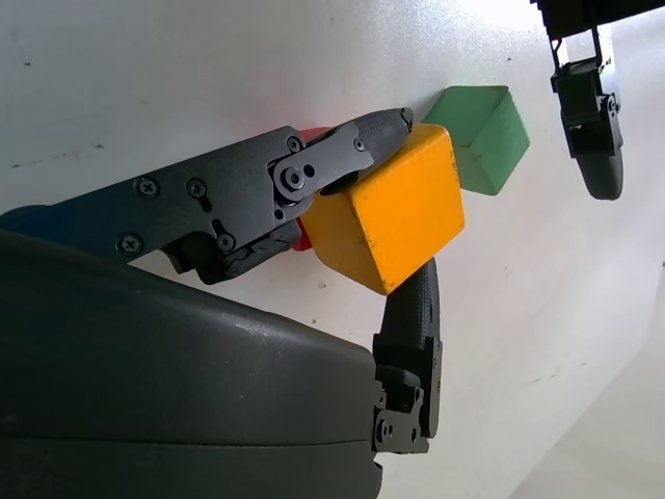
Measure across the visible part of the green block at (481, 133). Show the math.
Actual span: about 6.9 cm
Edges: (455, 86), (507, 177)
Span in pixels = sqrt((507 - 455)^2 + (177 - 86)^2) = 105 px
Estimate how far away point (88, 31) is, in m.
0.154
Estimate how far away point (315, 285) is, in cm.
25.4
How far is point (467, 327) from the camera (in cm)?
36.4
